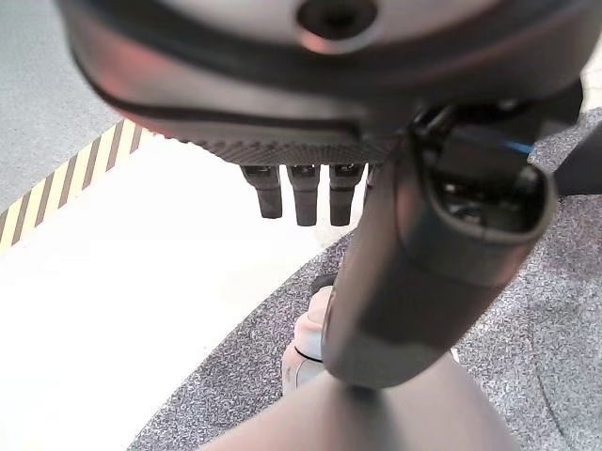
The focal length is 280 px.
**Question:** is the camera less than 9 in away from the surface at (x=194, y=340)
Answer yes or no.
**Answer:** no

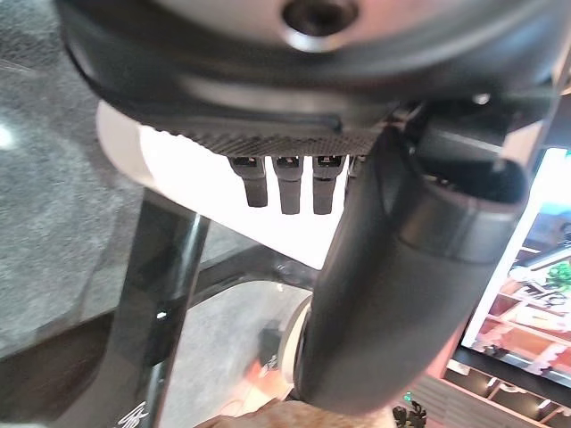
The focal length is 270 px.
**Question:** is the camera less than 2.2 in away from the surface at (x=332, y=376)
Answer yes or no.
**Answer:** no

